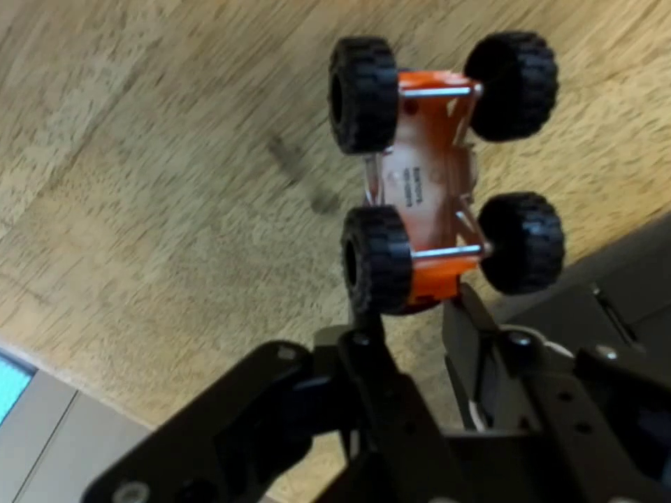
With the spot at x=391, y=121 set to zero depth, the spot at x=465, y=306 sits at three centimetres.
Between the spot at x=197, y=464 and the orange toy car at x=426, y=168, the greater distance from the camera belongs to the orange toy car at x=426, y=168.
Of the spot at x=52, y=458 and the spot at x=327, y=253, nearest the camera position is the spot at x=327, y=253.
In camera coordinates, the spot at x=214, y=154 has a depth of twenty-one centimetres.
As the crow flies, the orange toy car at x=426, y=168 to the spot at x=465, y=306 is four centimetres.
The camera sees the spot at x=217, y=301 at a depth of twenty-six centimetres.
